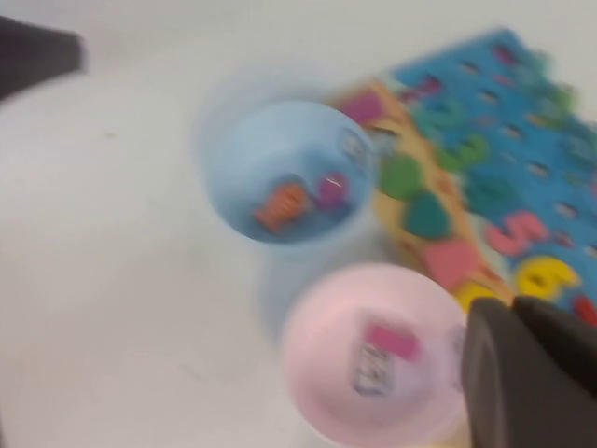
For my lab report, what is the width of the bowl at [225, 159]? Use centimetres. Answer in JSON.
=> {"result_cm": 12.6}
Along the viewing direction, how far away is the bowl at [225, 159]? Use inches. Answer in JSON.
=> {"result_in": 17.1}
